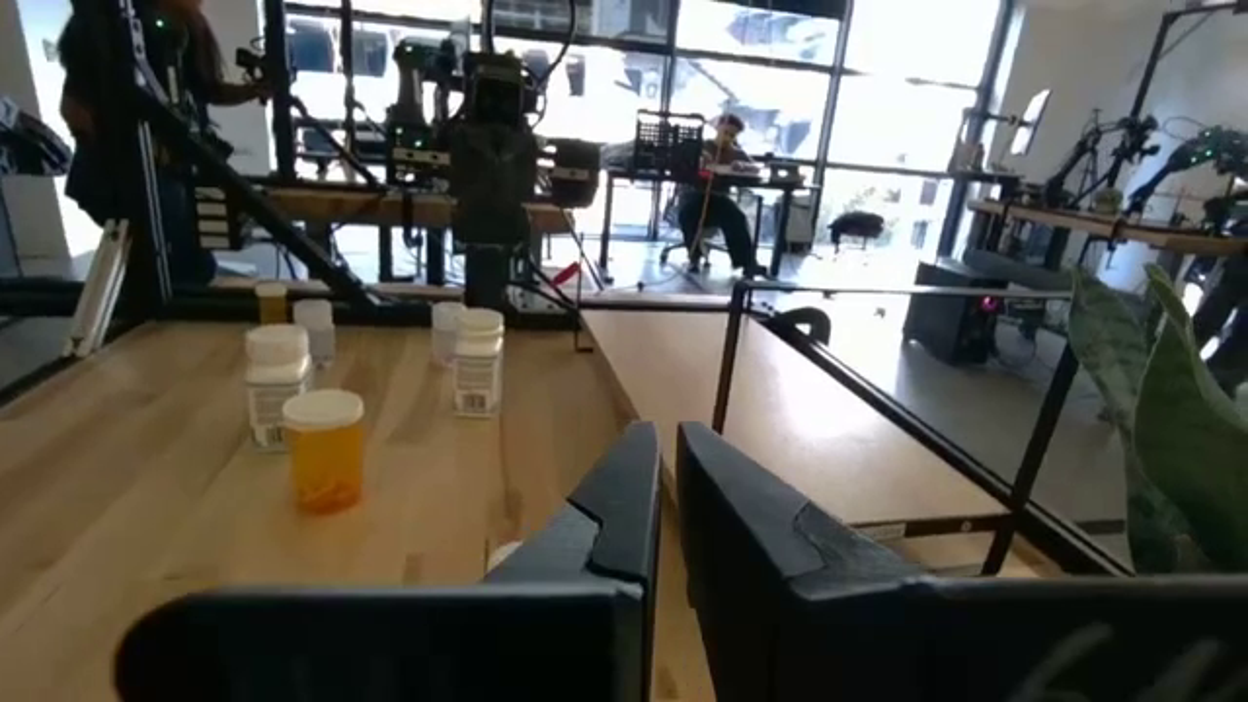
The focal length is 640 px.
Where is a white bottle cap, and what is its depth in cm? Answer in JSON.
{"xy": [322, 410], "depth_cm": 37.8}
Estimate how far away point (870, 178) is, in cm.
399.0
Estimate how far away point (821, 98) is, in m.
3.90
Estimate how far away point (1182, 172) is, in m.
2.73
